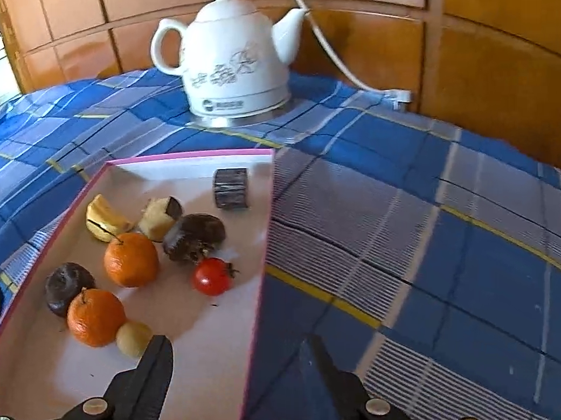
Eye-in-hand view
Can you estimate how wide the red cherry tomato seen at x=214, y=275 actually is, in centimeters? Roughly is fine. Around 3cm, I'd say.
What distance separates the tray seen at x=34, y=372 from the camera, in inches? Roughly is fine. It's roughly 8in from the lens.
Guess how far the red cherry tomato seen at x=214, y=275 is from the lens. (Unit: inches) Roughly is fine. I'd estimate 9in.
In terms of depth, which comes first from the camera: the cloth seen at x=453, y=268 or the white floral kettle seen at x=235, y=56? The cloth.
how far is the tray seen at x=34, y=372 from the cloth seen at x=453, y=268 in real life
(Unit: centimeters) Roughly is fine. They're about 34cm apart.
